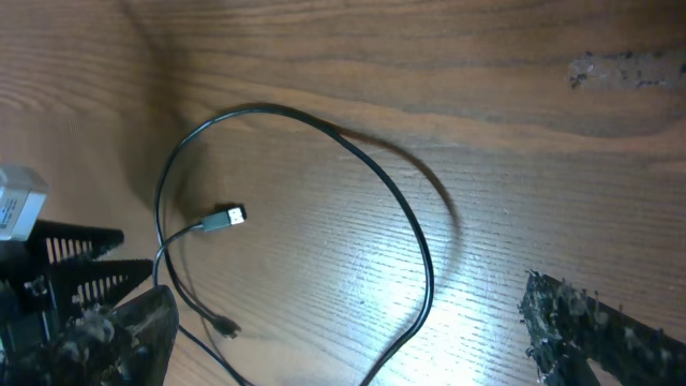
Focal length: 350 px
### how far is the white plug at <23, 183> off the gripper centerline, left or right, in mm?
Left by 205 millimetres

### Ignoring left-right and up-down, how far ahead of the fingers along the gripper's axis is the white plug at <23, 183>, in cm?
13.0 centimetres

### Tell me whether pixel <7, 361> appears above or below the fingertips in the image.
Below

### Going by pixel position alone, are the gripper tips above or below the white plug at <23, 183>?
Below

